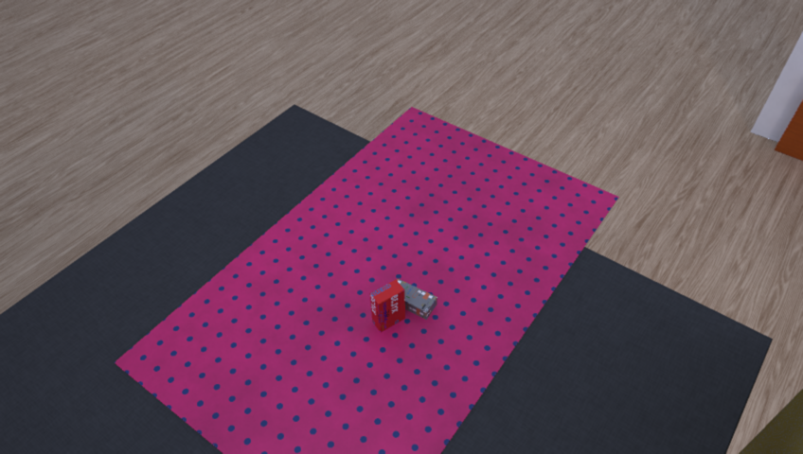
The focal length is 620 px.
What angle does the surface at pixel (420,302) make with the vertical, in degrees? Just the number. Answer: 89
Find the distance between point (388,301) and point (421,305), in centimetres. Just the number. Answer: 6.7
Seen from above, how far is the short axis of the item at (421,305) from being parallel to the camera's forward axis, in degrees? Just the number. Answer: 31
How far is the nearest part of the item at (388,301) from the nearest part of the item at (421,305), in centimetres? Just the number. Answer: 0.4
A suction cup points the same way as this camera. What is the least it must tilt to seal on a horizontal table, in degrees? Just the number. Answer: 42
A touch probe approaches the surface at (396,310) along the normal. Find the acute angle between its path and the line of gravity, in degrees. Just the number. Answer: 90
